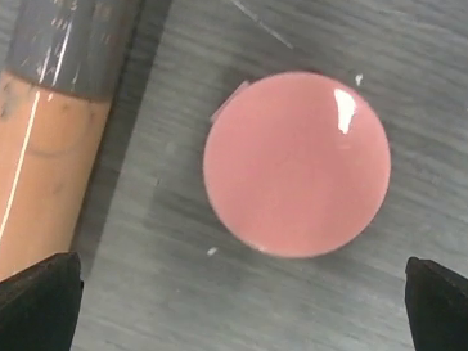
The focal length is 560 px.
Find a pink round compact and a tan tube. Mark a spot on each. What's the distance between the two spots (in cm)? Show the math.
Pink round compact: at (298, 163), depth ≈ 16.2 cm
Tan tube: at (46, 148), depth ≈ 15.3 cm
Offset in the image plane ≈ 7.0 cm
Depth offset = 16.2 − 15.3 = 0.9 cm
Straight-line distance = √(offset in the image plane² + depth offset²) = √(7.0² + 0.9²) = 7.1 cm
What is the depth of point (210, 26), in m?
0.171
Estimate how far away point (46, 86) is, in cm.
14.8
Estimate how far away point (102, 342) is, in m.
0.196
